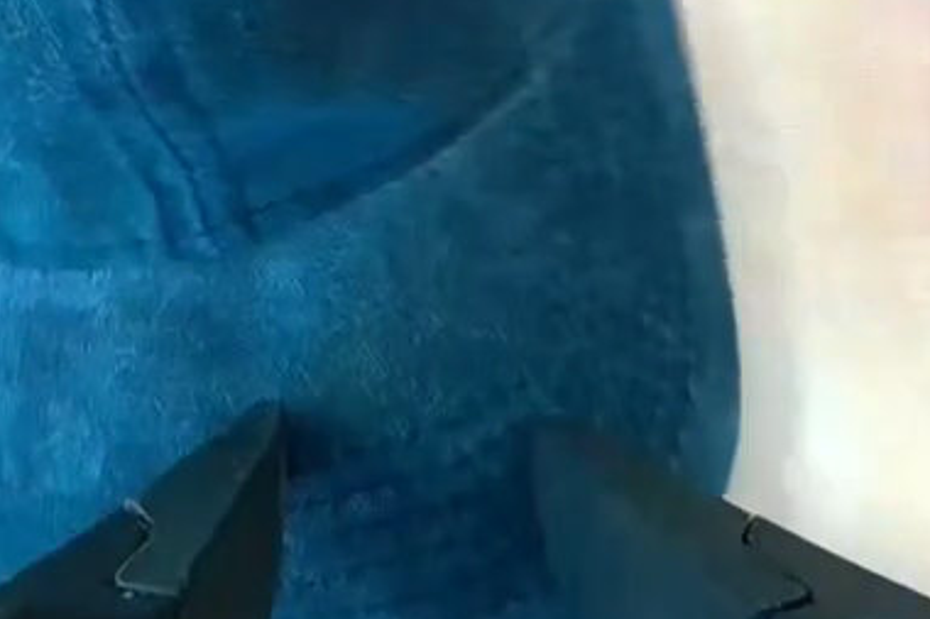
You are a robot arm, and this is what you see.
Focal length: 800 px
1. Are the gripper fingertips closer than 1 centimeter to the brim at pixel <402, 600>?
No
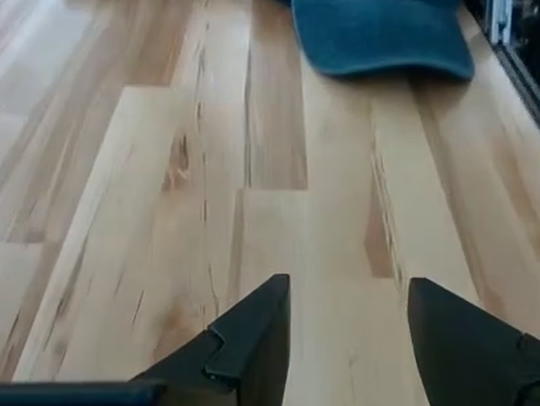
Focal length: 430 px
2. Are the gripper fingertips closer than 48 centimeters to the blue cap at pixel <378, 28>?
Yes
